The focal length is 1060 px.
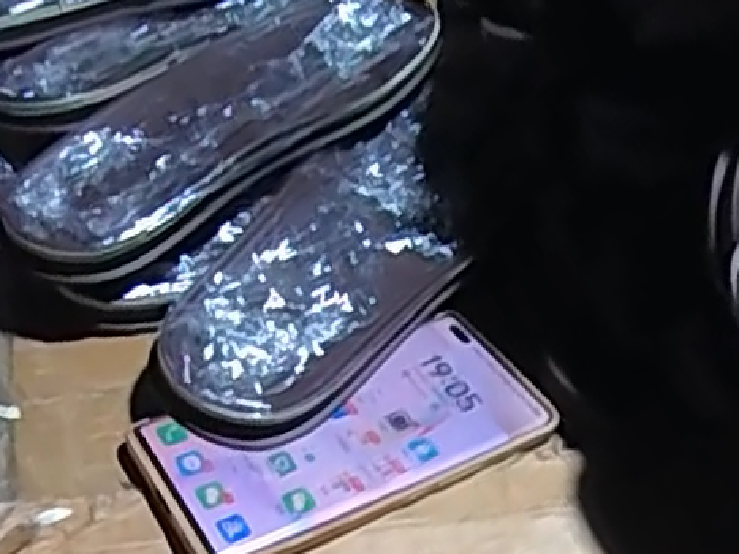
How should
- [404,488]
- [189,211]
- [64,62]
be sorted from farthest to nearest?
[64,62] > [189,211] > [404,488]

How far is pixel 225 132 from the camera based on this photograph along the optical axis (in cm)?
48.8

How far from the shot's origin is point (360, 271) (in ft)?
1.52

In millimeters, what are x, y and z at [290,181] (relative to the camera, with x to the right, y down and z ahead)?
(-37, -44, 490)

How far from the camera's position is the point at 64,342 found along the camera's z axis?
456 millimetres

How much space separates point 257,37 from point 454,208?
0.494 feet

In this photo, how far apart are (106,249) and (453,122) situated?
7.66 inches

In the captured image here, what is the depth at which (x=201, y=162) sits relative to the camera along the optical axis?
1.533 ft

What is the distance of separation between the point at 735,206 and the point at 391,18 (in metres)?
0.24

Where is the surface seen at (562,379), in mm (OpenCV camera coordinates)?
(81, 43, 458)

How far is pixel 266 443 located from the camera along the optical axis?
409 mm

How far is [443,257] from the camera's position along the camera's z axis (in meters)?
0.49

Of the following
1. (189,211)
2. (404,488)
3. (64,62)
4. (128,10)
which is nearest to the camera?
(404,488)

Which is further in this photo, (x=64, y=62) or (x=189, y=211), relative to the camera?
(x=64, y=62)

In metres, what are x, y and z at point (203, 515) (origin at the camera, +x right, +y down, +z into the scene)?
(-0.061, 0.088, 0.385)

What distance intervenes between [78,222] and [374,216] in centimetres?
14.0

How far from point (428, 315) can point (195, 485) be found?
0.14m

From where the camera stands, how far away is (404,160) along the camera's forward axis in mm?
546

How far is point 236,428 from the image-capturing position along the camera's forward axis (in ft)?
1.33

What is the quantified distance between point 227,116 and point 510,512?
0.730 ft

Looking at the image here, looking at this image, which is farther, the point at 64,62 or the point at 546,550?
the point at 64,62

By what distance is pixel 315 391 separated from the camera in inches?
16.37

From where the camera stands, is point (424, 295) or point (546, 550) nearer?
point (546, 550)
